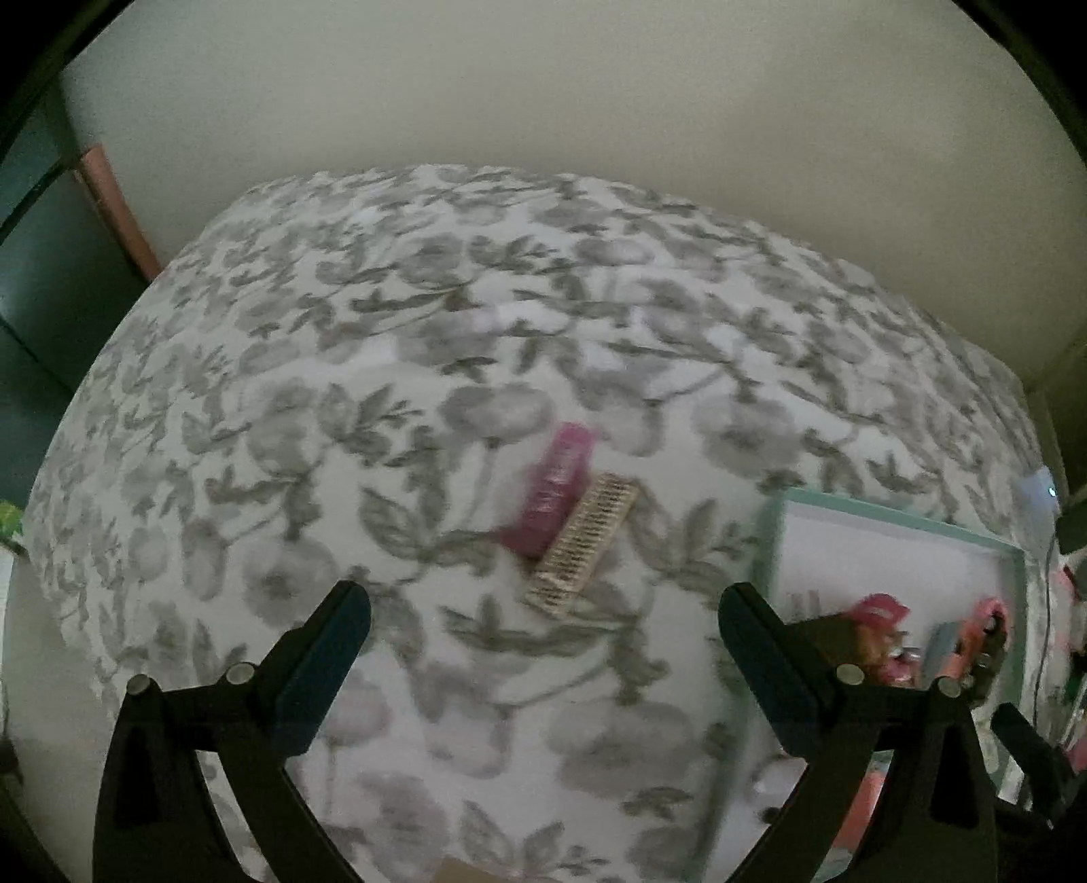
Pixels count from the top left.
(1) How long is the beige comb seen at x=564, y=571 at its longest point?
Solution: ~0.081 m.
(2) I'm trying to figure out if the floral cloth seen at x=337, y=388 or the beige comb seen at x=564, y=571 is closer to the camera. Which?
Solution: The beige comb.
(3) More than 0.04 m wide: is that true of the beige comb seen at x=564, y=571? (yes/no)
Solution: No.
